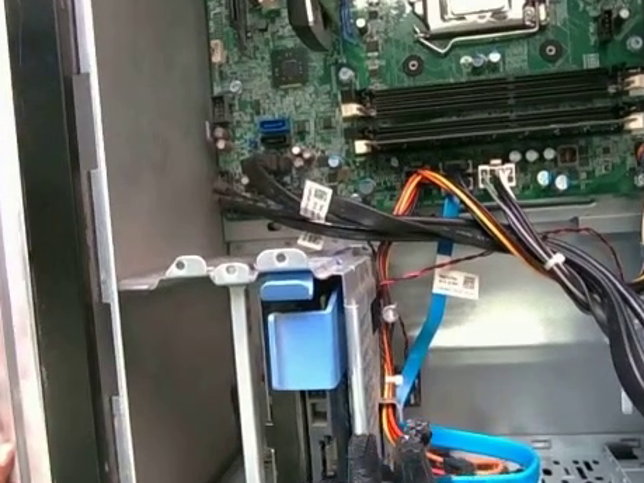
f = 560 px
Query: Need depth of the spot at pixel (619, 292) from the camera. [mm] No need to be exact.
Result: 235 millimetres
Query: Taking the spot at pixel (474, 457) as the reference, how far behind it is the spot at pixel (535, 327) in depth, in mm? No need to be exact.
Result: 135 millimetres
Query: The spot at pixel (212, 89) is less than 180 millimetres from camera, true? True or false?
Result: false
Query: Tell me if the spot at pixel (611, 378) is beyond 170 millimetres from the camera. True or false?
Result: true
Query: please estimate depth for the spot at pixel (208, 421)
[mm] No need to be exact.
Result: 302 millimetres
